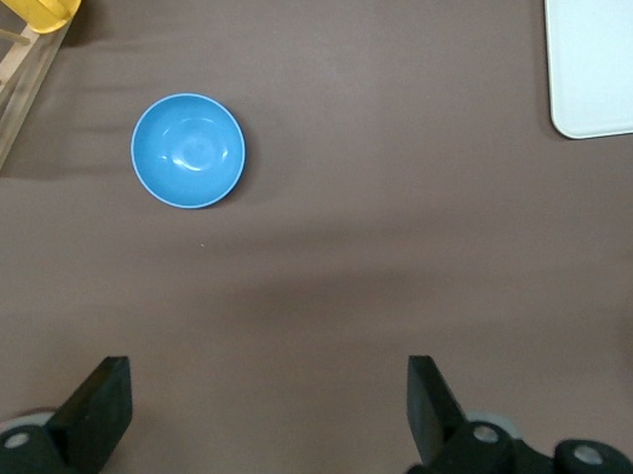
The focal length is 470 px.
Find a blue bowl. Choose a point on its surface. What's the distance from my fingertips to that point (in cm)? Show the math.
Where the fingertips would meet: pixel (271, 366), depth ≈ 16.4 cm
Blue bowl: pixel (188, 150), depth ≈ 58.9 cm
Forward = object depth - fingertip depth = 58.9 - 16.4 = 42.5 cm
Right of the fingertips ≈ -13.1 cm
Down from the fingertips ≈ -11.1 cm
Distance = sqrt(forward^2 + right^2 + down^2) = sqrt(42.5^2 + (-13.1)^2 + (-11.1)^2) = 45.8 cm
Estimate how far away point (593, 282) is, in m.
0.602
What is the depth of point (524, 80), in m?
0.577
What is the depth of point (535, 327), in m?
0.610
